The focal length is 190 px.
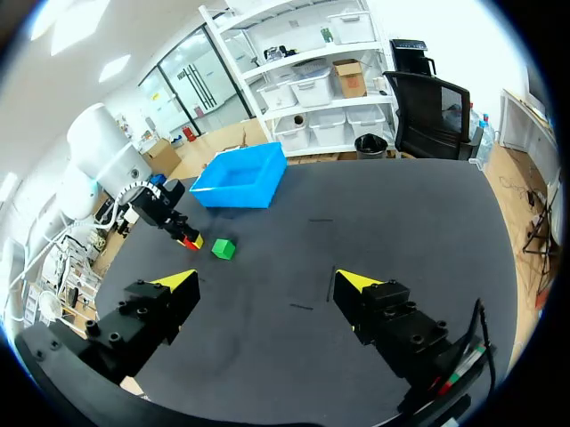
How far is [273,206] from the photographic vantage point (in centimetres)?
41.4

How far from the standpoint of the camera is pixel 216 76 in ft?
9.45

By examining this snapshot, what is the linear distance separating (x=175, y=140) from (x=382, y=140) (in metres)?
4.21

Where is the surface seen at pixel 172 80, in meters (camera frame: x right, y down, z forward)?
(-2.216, -2.775, 2.956)

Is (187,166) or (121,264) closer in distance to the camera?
(121,264)

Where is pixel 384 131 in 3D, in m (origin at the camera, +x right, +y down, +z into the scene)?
(0.893, -0.622, 1.251)

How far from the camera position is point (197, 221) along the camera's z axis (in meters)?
0.49

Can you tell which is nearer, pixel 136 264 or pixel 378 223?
pixel 378 223

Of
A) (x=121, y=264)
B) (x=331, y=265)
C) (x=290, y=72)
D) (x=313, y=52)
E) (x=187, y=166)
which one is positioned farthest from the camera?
(x=187, y=166)

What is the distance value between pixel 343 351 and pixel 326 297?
8.7 cm

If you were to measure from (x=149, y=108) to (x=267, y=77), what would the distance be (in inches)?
146.20

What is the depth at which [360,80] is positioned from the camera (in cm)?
97.3

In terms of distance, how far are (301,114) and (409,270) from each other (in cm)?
142.0

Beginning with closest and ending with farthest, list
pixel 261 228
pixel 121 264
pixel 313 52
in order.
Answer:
pixel 261 228, pixel 121 264, pixel 313 52

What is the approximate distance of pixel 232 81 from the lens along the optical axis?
2896 mm

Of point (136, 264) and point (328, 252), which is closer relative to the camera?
point (328, 252)

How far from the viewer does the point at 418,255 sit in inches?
8.54

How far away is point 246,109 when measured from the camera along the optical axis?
3257 mm

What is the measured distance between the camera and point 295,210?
0.38 metres

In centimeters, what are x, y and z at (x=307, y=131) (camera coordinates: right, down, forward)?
(28.8, -65.9, 151.4)

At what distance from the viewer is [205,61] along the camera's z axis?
264.6 centimetres

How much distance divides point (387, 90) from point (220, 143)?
8.135 feet

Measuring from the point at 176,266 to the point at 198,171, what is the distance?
7.391ft
